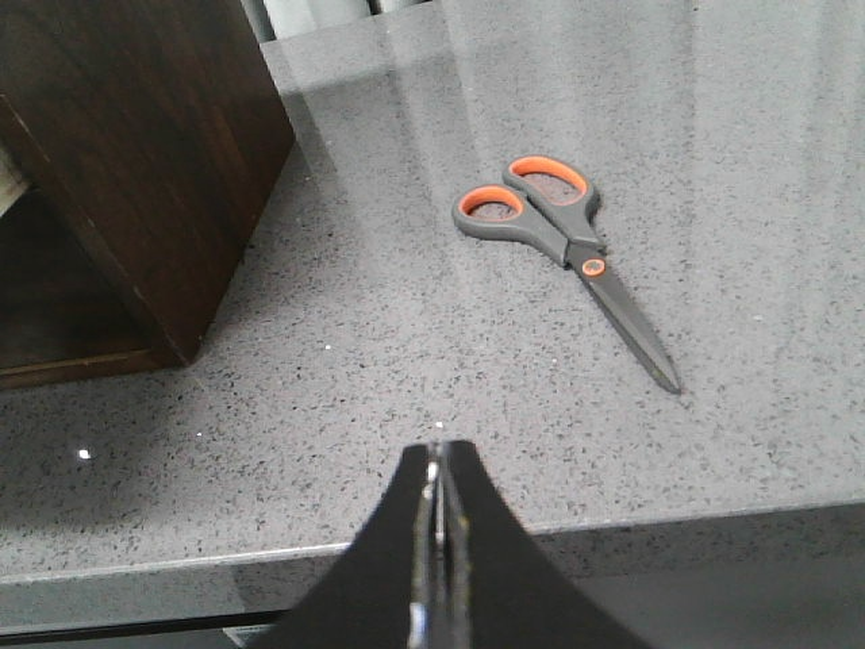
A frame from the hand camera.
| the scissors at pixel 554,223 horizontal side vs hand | right |
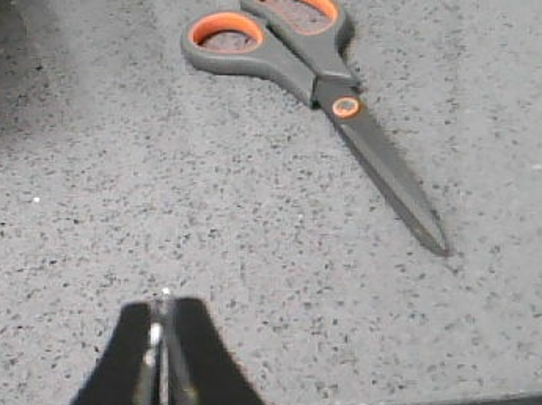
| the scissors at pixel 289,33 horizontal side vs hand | right |
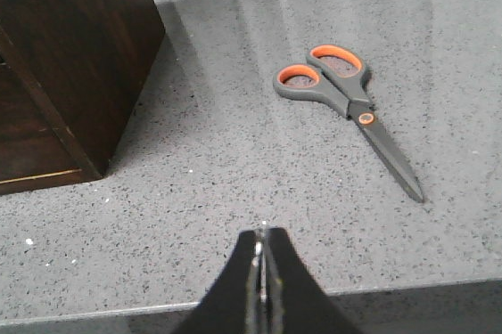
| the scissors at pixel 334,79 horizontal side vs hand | right |
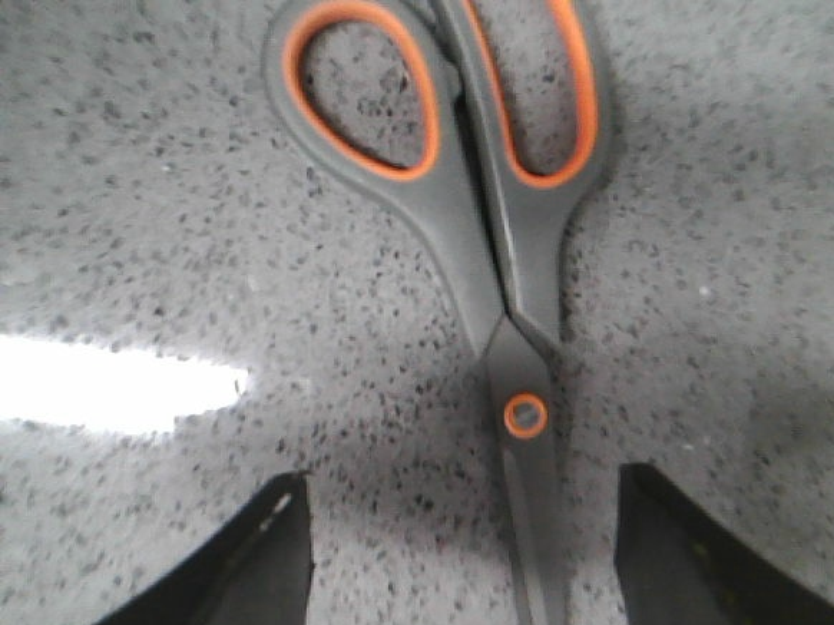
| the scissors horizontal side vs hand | right |
